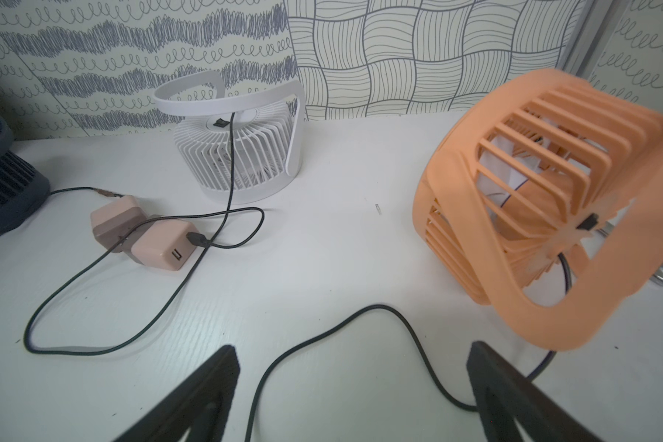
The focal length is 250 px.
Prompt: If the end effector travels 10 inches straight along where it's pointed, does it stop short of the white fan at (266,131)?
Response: Nope

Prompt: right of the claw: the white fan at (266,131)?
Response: Nope

